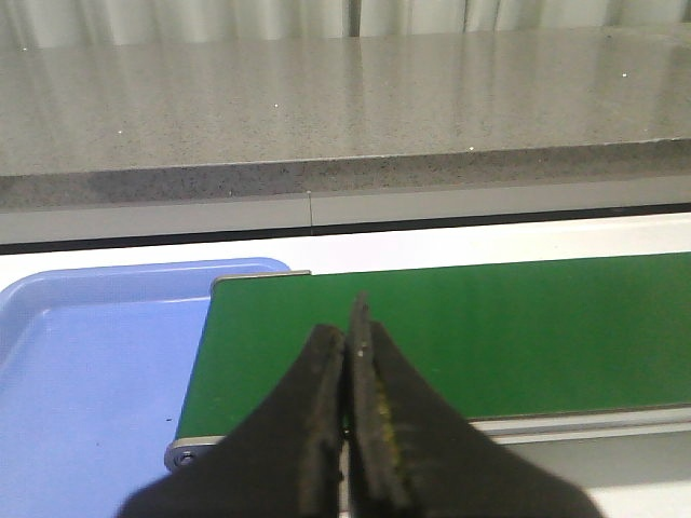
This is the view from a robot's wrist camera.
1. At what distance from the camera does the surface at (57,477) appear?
13.8 inches, roughly.
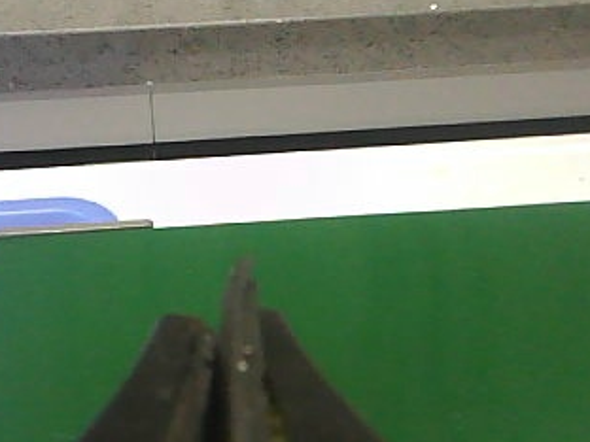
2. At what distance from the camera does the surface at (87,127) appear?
22.8 inches, roughly.
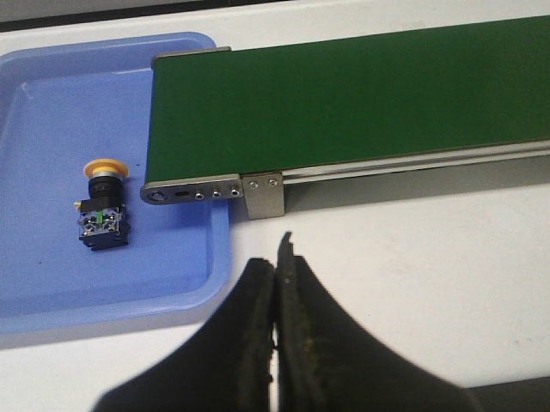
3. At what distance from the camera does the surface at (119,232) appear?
14.3 inches, roughly.
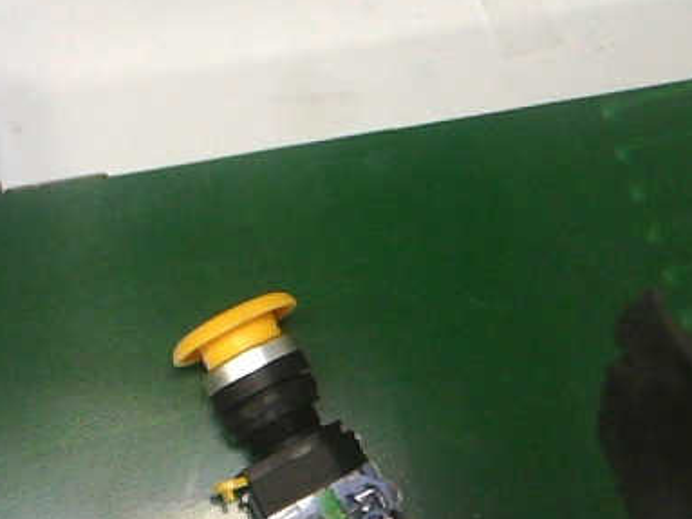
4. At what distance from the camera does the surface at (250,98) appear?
14.2 inches, roughly.
